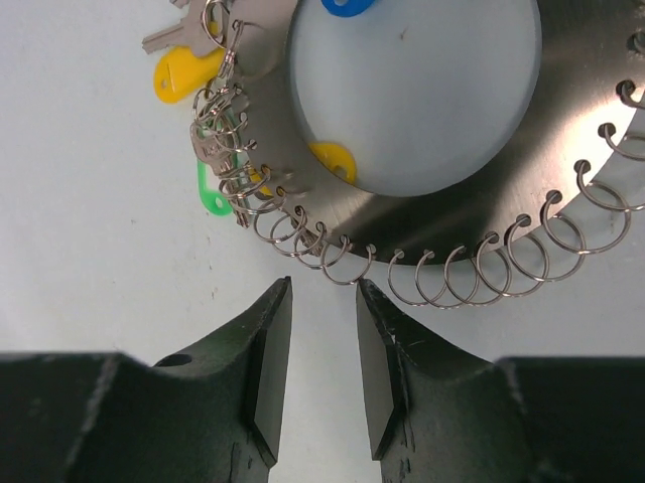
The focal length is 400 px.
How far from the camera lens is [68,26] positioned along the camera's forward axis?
21.2cm

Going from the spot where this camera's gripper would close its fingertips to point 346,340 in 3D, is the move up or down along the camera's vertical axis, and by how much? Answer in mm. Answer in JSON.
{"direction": "down", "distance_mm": 28}

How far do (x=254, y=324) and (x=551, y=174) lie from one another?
10.1cm

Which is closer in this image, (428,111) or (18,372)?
(18,372)

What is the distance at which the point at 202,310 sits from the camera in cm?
22.5

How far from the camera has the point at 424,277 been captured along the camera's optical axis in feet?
0.513

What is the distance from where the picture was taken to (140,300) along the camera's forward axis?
25.0 centimetres

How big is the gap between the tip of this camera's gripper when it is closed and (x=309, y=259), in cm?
3.3

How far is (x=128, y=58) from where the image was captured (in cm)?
19.9

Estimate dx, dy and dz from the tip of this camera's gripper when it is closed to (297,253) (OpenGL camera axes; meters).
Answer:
(-0.012, 0.013, -0.023)

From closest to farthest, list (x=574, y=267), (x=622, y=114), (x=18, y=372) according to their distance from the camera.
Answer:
(x=18, y=372) → (x=622, y=114) → (x=574, y=267)

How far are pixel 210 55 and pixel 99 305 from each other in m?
0.198

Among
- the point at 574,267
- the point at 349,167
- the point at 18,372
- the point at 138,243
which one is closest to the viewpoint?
the point at 18,372

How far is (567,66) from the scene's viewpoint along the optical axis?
0.111 m

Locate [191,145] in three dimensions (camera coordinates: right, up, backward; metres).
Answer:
(-0.067, 0.049, -0.194)

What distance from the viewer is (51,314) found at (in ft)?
1.017

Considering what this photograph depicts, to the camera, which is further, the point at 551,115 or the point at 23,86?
the point at 23,86

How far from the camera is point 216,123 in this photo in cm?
17.0

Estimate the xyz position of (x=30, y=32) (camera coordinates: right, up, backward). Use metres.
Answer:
(-0.173, 0.124, -0.228)

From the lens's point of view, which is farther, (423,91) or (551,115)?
(423,91)

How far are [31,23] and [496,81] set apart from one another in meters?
0.257

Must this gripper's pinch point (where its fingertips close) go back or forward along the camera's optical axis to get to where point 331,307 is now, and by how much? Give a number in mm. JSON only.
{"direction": "forward", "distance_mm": 33}

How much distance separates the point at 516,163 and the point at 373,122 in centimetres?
5.3

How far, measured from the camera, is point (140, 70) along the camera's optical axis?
0.646 ft

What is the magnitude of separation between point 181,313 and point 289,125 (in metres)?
0.137

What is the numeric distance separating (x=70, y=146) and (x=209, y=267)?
0.404 ft

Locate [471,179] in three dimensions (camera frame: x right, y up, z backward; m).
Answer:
(0.049, 0.022, -0.133)
